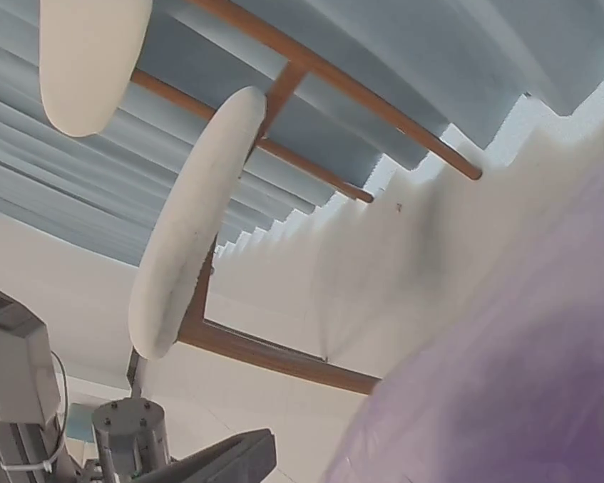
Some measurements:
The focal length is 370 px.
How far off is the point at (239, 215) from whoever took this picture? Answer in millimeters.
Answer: ~1496 mm
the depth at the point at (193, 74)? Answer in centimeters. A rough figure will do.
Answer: ~73 cm
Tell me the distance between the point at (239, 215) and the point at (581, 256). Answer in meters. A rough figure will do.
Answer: ~1.27 m
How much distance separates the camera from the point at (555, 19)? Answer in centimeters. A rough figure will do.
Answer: ~38 cm
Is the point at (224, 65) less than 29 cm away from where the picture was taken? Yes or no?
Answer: No
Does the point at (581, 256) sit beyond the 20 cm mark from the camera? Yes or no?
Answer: Yes
